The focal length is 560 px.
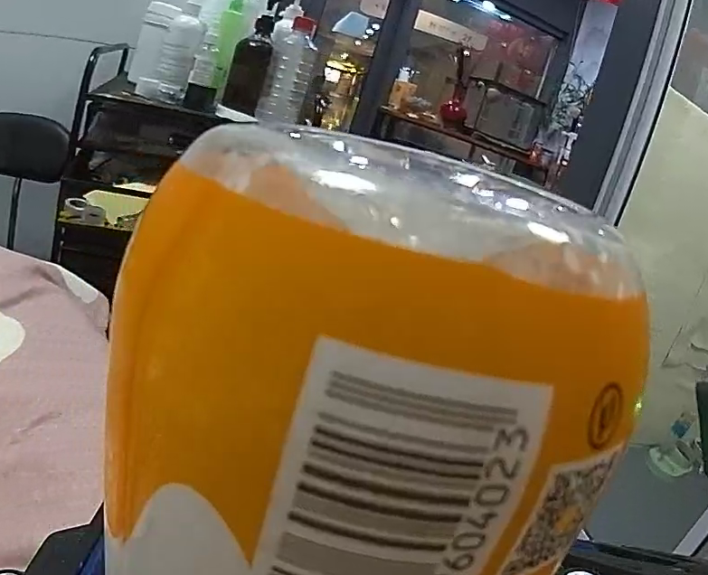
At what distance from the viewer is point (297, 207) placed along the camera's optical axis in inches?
2.05

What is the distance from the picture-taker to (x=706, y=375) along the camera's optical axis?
1.966 m

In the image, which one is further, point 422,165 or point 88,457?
point 88,457

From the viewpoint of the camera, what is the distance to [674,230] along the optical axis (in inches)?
63.02

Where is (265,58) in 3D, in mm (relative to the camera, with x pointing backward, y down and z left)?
(-795, -354, 128)

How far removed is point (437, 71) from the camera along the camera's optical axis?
4.329m

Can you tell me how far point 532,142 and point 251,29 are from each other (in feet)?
13.963

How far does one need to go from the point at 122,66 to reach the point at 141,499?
4.054ft

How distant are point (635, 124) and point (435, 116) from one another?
3127 mm

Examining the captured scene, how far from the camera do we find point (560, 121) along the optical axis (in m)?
4.426

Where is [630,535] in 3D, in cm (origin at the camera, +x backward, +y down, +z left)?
(-139.6, 71.3, -85.0)

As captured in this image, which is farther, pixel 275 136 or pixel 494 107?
pixel 494 107

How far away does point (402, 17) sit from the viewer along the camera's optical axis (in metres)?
4.109

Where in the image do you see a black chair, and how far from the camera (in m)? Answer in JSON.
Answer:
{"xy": [6, 155], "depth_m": 0.916}

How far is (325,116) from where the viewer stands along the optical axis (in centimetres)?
441.8

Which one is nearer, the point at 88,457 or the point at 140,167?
the point at 88,457

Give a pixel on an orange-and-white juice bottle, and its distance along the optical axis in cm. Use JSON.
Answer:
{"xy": [368, 453], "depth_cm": 5.0}

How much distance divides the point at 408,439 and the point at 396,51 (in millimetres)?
4579

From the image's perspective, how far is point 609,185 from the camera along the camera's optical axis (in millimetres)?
1481
